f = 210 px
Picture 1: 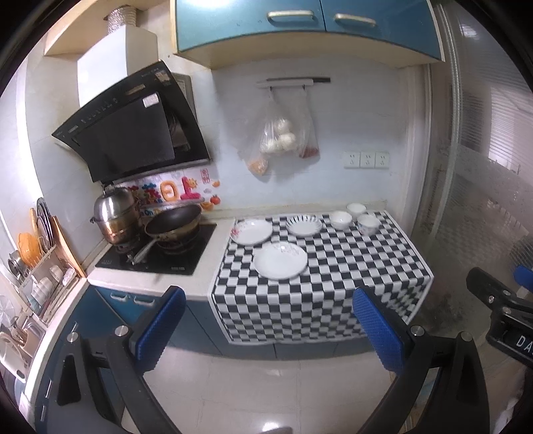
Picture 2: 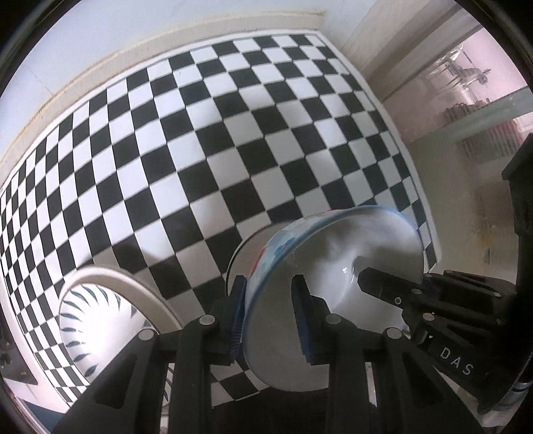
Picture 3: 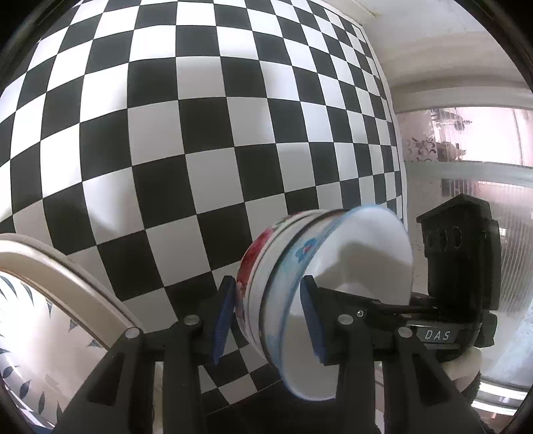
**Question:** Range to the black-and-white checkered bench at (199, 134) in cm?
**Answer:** Roughly 11.9 centimeters

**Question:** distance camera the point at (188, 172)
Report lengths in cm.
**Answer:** Roughly 12.0 centimeters

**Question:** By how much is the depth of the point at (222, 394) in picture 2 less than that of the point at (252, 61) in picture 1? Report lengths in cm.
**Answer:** 47.1 centimeters

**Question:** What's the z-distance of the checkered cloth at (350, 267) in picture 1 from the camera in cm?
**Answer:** Roughly 67.9 centimeters

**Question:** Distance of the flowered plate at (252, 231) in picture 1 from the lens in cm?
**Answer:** Roughly 94.6 centimeters

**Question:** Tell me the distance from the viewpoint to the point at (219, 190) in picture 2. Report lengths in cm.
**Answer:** Roughly 20.8 centimeters

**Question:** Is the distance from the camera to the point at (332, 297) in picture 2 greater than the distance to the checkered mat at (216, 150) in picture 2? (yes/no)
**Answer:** No

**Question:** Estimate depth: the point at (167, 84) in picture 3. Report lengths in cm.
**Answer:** Roughly 9.9 centimeters

